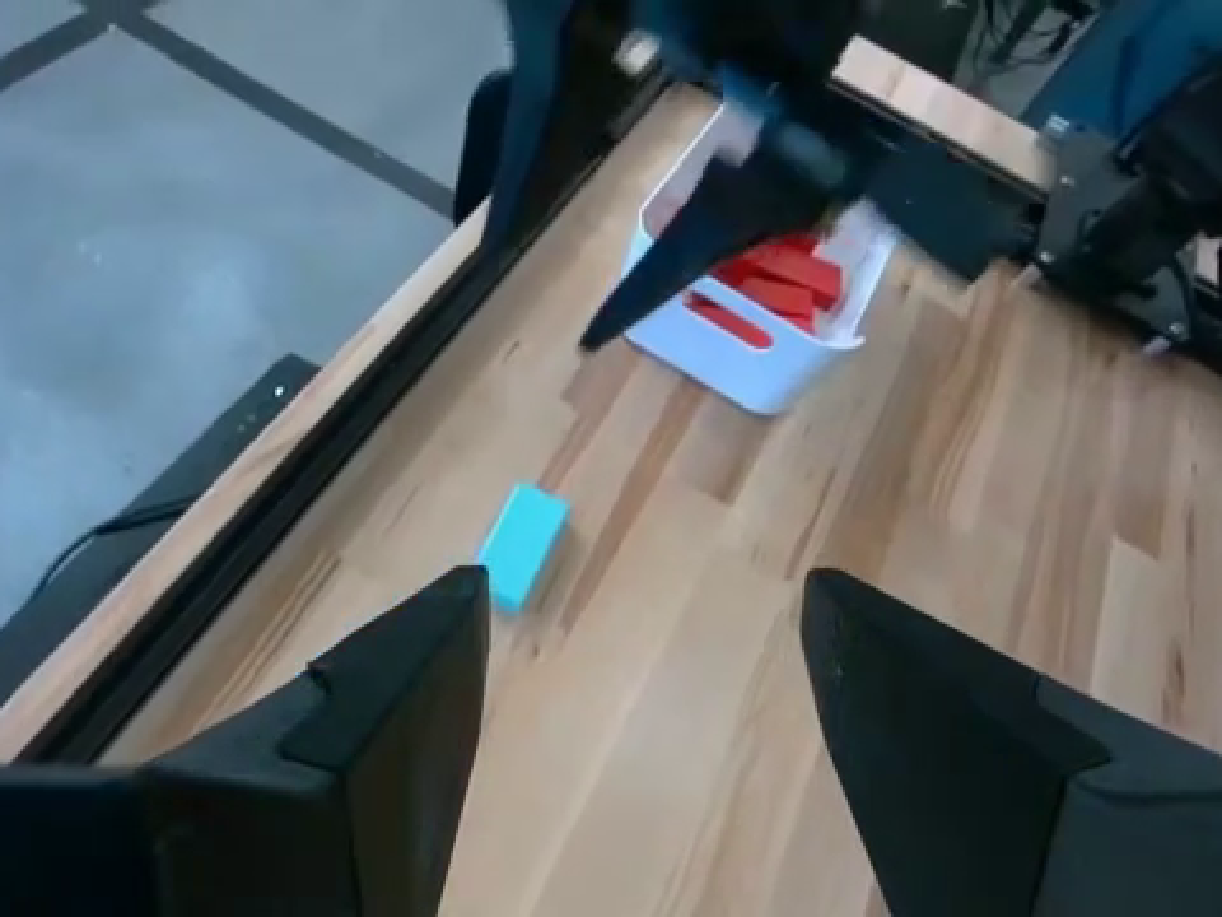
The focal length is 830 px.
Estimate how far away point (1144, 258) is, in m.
0.587
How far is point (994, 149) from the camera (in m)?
0.693
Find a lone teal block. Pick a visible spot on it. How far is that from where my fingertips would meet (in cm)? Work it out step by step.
Where the fingertips would meet: pixel (662, 610), depth: about 11.0 cm
Lone teal block: pixel (525, 541), depth: about 40.7 cm
Forward = object depth - fingertip depth = 40.7 - 11.0 = 29.7 cm
Right of the fingertips: about -4.0 cm
Down from the fingertips: about 1.8 cm
Distance = sqrt(forward^2 + right^2 + down^2) = sqrt(29.7^2 + (-4.0)^2 + 1.8^2) = 30.0 cm
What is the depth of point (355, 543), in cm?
40.2
